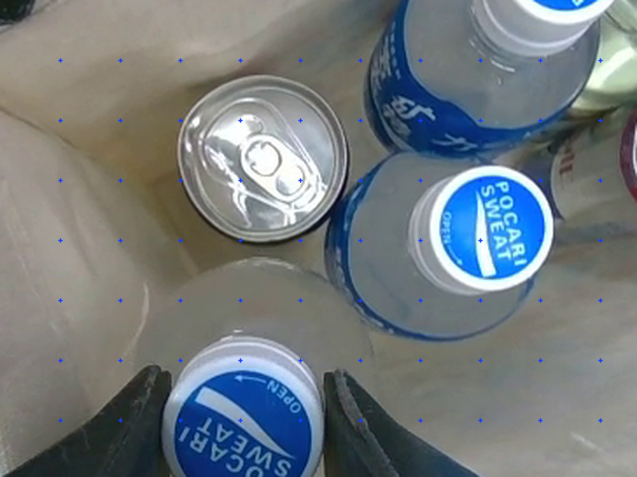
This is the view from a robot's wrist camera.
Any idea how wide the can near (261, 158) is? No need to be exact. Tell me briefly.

The estimated width of the can near (261, 158) is 2 inches.

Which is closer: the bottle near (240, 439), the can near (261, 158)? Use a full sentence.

For the bottle near (240, 439) versus the can near (261, 158), closer to the camera is the bottle.

